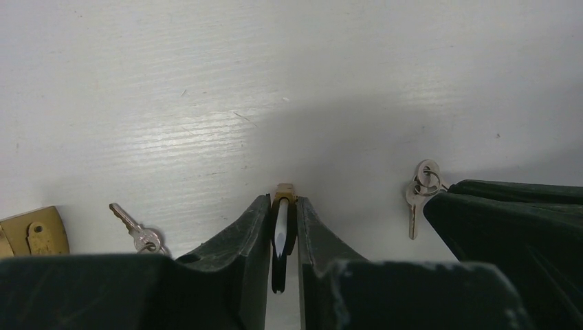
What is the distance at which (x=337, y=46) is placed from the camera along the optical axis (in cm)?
15.5

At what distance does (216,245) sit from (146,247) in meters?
0.094

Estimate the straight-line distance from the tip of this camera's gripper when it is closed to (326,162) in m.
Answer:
0.031

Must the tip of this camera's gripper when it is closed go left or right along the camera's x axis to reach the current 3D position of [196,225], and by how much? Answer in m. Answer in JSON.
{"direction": "left", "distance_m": 0.048}

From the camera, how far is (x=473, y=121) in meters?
0.165

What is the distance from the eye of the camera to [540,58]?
0.540 feet

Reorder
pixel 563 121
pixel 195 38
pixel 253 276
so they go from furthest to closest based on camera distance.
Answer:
1. pixel 563 121
2. pixel 195 38
3. pixel 253 276

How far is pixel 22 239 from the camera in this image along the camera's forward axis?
0.424ft

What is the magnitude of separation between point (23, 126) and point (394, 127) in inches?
7.48

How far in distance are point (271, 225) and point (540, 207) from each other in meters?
0.101

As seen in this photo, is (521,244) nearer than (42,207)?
Yes

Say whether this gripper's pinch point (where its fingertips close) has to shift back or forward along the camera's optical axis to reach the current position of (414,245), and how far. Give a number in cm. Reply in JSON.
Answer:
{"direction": "forward", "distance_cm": 2.0}

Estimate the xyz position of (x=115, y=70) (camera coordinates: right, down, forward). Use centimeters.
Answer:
(-9.0, -4.9, 14.8)

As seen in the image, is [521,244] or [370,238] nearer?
[521,244]

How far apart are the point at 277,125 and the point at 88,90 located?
96 mm

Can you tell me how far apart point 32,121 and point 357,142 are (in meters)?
0.165

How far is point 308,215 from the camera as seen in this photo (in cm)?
11.3

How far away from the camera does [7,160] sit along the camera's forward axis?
0.148 metres

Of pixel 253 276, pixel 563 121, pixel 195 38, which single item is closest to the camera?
pixel 253 276

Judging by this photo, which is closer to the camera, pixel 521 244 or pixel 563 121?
pixel 521 244

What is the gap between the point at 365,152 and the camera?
0.162 m

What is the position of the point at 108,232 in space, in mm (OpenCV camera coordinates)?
(-98, 33, 155)

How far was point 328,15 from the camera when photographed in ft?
0.503

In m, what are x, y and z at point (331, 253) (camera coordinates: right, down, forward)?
(0.010, 0.023, 0.079)

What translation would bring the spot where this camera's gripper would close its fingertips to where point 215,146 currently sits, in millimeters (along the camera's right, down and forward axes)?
(-37, -28, 6)

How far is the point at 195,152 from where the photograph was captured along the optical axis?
0.508 ft

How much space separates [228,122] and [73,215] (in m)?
0.094
